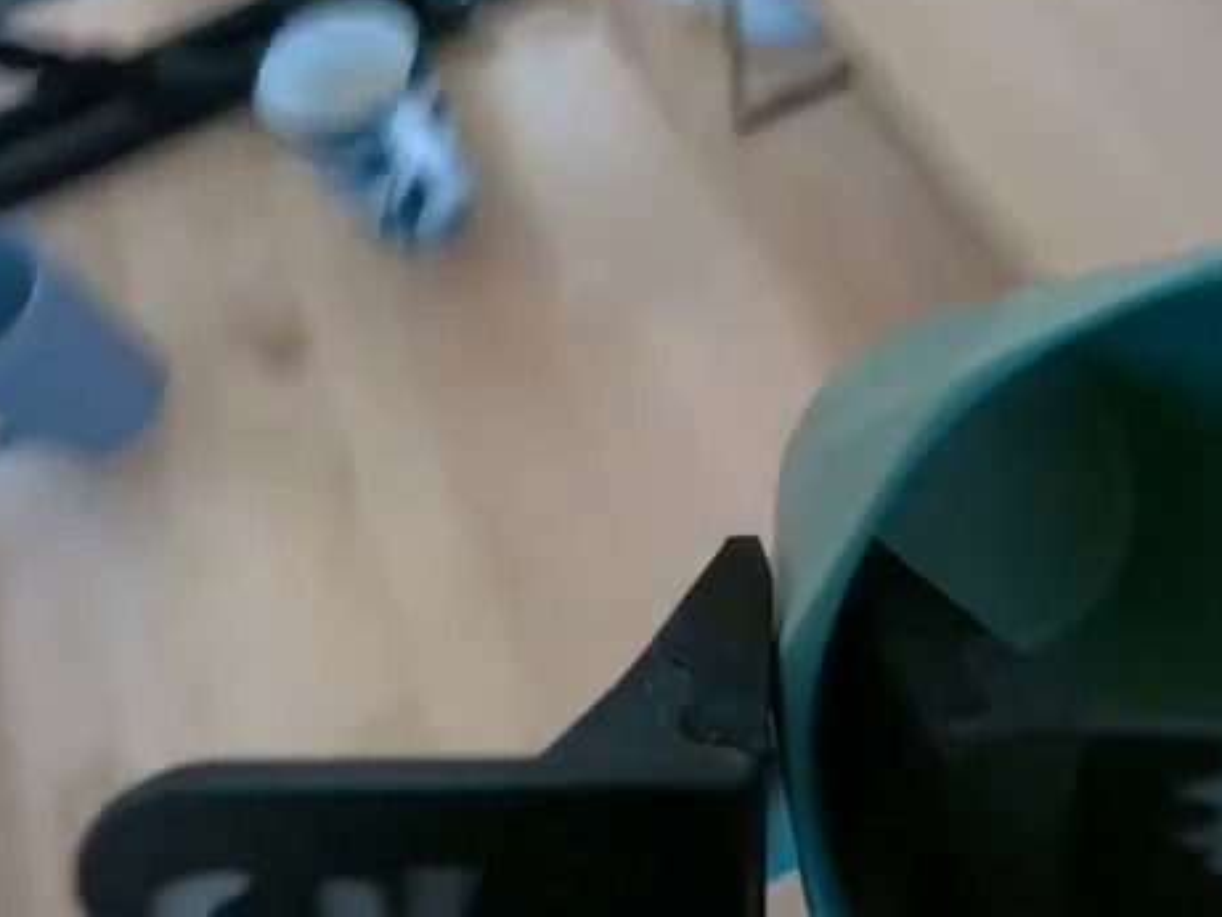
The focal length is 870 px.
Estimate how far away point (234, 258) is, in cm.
50.6
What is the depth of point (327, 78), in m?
0.41
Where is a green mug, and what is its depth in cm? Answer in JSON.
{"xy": [1191, 454], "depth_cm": 13.7}
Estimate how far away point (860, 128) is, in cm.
48.8
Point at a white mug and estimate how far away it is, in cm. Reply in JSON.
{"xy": [351, 99], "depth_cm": 39.8}
